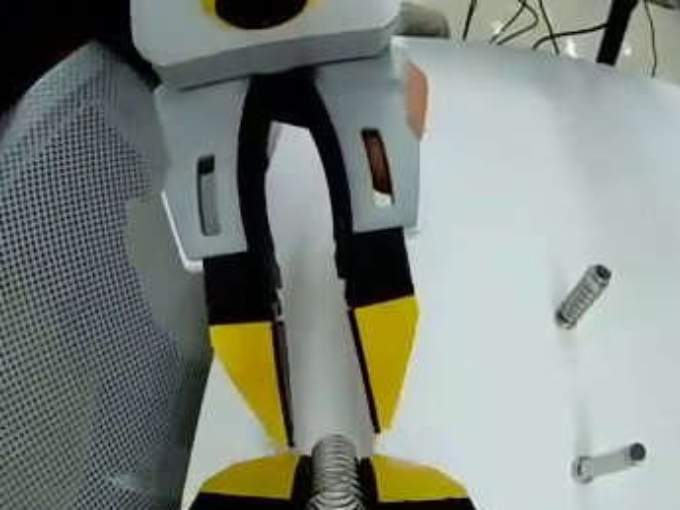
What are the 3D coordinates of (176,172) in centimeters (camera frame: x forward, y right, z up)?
(12.9, -5.4, 2.8)

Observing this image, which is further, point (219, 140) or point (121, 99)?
point (121, 99)

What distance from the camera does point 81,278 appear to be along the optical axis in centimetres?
20.7

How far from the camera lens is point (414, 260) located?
0.279 metres

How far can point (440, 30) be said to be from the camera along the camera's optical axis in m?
0.786

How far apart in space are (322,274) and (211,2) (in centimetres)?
21.0

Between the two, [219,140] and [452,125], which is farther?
[452,125]

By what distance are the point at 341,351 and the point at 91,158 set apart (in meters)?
0.192

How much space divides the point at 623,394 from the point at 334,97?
0.798ft

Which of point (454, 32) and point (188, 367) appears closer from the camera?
point (188, 367)

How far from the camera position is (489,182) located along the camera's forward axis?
1.040 feet

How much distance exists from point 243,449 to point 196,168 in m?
0.164

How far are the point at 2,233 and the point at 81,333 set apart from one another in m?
0.075

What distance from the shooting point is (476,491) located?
19.1 centimetres

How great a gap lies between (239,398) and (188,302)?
0.268ft

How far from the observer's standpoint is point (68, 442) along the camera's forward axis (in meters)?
0.181

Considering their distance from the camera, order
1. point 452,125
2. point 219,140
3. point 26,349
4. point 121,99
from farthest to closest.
point 452,125 → point 121,99 → point 26,349 → point 219,140

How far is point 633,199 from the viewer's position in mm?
301

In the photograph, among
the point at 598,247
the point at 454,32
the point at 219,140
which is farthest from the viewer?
the point at 454,32

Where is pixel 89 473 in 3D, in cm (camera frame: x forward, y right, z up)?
(18.6, -14.5, -12.5)

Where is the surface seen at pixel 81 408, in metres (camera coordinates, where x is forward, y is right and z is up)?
(0.195, -0.148, -0.087)

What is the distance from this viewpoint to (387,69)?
0.130 metres

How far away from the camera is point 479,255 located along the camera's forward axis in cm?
27.8
